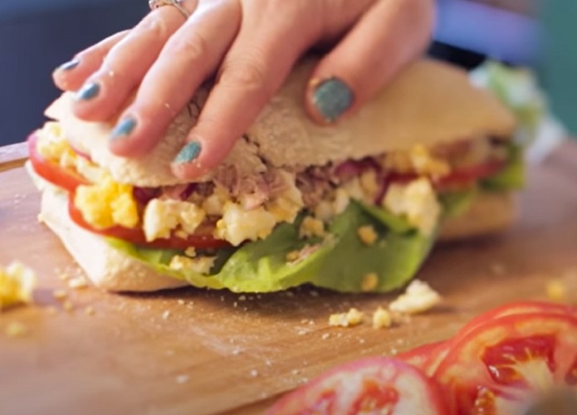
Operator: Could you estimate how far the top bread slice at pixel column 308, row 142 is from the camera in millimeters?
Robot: 490 mm.
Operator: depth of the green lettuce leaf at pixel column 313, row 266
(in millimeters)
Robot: 470 mm.
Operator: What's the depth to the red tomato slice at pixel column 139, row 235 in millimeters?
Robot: 451 mm.
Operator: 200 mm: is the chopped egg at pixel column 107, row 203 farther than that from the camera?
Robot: Yes.
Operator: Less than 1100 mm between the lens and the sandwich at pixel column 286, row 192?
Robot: Yes.
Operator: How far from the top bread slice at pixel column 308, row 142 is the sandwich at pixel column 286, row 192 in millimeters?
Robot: 30 mm.
